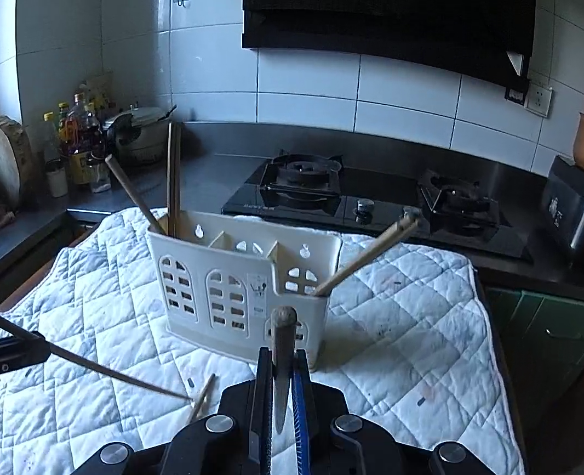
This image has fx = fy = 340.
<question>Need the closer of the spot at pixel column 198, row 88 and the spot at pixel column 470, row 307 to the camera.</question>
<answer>Pretty sure it's the spot at pixel column 470, row 307.</answer>
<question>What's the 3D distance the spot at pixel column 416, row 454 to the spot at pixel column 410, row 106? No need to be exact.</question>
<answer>Around 1.09 m.</answer>
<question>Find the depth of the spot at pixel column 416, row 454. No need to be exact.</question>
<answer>The depth is 0.07 m.</answer>
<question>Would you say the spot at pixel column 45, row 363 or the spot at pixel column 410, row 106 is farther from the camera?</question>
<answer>The spot at pixel column 410, row 106 is deeper.</answer>
